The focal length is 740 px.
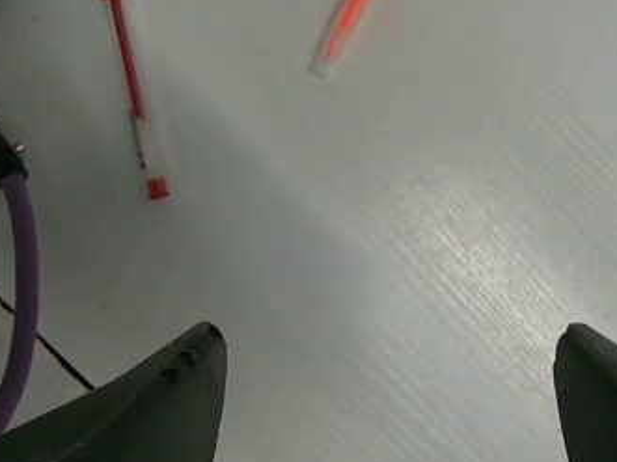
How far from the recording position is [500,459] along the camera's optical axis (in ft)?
1.03

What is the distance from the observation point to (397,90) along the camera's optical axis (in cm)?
30.9

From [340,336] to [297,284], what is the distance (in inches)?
1.13

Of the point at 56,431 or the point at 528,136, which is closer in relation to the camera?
the point at 56,431

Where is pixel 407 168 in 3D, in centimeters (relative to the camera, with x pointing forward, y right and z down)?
(31.0, 4.2, -2.7)

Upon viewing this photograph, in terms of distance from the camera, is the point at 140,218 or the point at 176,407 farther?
the point at 140,218

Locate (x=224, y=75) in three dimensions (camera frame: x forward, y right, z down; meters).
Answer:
(0.309, -0.034, -0.064)

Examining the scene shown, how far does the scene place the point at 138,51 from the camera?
12.16 inches

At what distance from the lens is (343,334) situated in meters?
0.31

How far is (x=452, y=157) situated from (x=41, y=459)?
0.25 metres

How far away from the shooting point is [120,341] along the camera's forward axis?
313mm

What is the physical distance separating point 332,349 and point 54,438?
226mm

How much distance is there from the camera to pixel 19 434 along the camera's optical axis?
0.09 meters

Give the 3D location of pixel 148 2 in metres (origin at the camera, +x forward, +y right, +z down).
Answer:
(0.308, -0.065, -0.093)

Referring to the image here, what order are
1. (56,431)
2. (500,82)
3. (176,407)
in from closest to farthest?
(56,431) → (176,407) → (500,82)

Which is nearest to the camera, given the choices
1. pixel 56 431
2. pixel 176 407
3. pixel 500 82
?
pixel 56 431

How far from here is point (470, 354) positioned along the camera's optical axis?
0.31m

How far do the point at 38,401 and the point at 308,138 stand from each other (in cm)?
15.3

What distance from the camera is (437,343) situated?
31.3 centimetres

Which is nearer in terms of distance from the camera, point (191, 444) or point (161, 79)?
point (191, 444)

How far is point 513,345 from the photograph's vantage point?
1.025 ft

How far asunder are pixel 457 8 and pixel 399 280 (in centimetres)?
11.9

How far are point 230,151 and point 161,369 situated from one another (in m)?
0.20
